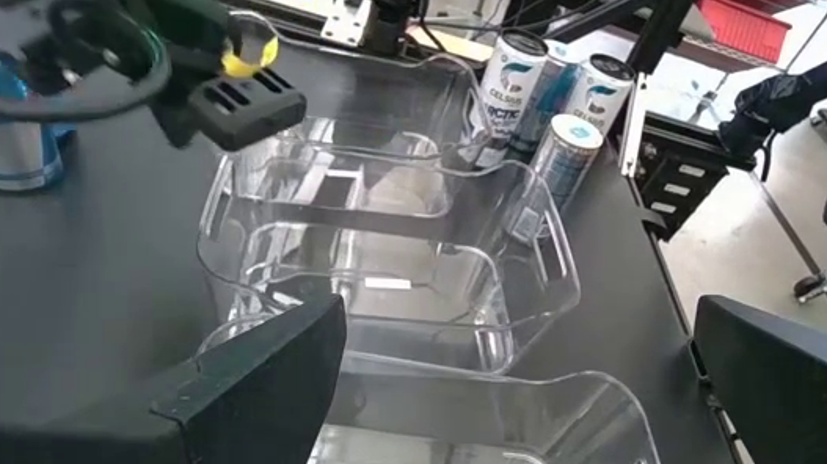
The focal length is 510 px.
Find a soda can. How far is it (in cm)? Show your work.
Location: (606, 77)
Opposite edges: (576, 80), (622, 103)
Span in the image = sqrt((622 - 576)^2 + (103 - 80)^2) = 51 px
Physical span: about 5.7 cm
Depth = focal length * physical span / span in the image = 510 * 5.7 / 51 = 57.0 cm
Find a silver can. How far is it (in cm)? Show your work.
Location: (575, 140)
Opposite edges: (547, 184), (583, 121)
Span in the image = sqrt((583 - 547)^2 + (184 - 121)^2) = 73 px
Physical span: about 6.9 cm
Depth = focal length * physical span / span in the image = 510 * 6.9 / 73 = 48.2 cm
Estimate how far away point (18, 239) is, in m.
0.38
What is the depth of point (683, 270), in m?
2.01
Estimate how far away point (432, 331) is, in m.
0.43
